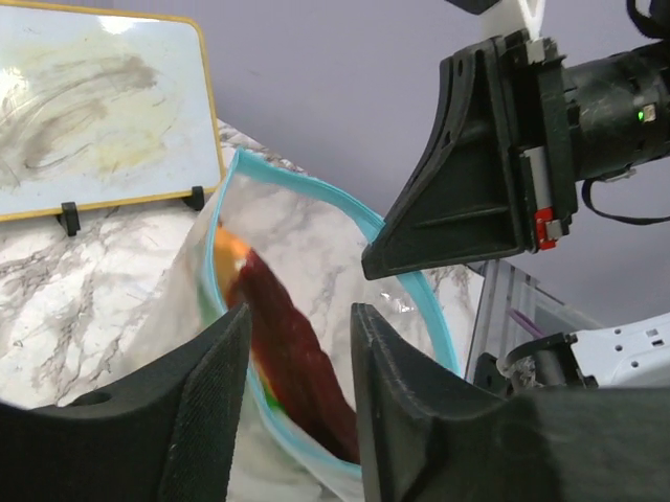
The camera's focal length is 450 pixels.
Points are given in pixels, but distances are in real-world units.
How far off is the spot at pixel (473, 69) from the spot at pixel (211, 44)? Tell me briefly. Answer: About 24.9 inches, straight-line.
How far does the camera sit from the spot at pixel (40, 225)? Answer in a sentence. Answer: Its depth is about 18.8 inches.
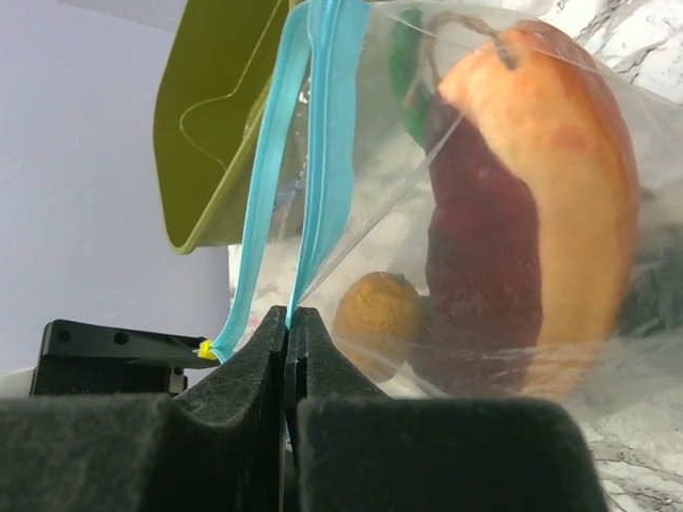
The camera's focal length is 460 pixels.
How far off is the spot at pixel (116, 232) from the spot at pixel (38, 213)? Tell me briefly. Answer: About 4.8 inches, straight-line.
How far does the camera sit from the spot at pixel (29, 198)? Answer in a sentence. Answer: Its depth is about 27.8 inches.
